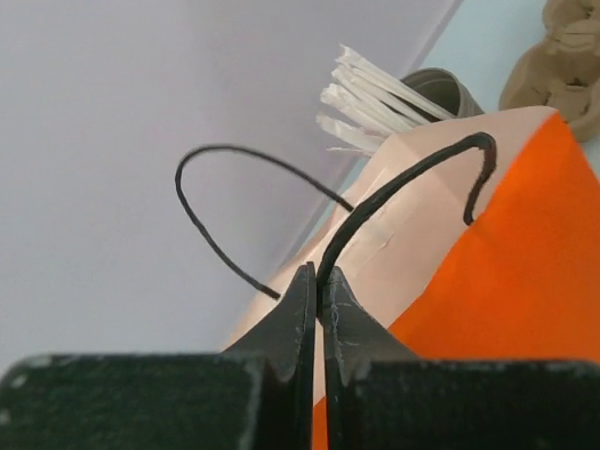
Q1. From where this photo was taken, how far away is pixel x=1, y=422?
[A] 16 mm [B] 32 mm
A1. [B]

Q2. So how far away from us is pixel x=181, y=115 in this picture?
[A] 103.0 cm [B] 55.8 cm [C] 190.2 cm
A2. [B]

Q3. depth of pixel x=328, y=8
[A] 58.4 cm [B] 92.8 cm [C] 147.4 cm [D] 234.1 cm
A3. [A]

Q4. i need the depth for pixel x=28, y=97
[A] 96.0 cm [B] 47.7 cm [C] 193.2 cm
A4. [B]

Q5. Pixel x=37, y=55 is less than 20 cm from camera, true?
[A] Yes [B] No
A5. [B]

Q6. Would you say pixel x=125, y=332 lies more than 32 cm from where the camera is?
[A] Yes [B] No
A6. [A]

